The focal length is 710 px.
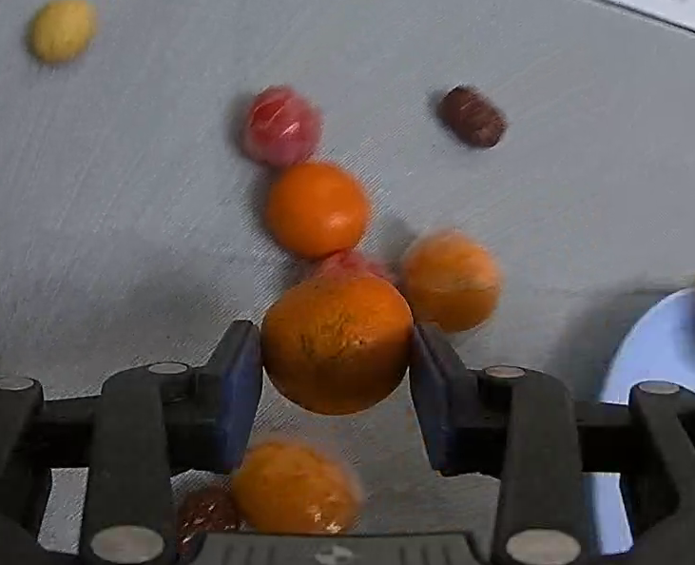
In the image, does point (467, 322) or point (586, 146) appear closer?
point (467, 322)

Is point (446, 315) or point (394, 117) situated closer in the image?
point (446, 315)

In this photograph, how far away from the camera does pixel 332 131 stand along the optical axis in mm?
305

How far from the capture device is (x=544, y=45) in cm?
37.8

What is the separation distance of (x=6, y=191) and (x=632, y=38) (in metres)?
0.378

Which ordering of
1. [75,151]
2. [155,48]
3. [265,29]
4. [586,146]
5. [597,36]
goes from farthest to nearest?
[597,36]
[586,146]
[265,29]
[155,48]
[75,151]

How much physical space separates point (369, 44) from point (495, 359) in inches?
6.39

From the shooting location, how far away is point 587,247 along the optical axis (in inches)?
13.08

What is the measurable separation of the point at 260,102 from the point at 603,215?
0.184 metres

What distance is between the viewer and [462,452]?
0.102m

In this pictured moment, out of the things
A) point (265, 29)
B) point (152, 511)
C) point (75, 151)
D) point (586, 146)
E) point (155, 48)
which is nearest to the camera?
point (152, 511)

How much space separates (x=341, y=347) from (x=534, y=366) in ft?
0.570

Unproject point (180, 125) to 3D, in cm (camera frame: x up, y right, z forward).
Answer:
(6.3, -6.9, 27.9)

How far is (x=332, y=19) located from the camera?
0.329 m

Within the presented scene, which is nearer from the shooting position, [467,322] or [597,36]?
[467,322]

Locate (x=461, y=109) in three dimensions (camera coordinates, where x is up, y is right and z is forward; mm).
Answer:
(80, 54, 320)

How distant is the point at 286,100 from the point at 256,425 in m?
0.126

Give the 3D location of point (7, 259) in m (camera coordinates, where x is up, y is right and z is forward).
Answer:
(0.005, -0.122, 0.235)

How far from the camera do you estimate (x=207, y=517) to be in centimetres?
21.3

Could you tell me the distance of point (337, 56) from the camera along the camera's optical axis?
0.322 m

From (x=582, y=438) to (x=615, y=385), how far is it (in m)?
0.210

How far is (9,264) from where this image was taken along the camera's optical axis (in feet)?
0.769

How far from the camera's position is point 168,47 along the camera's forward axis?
0.291 m
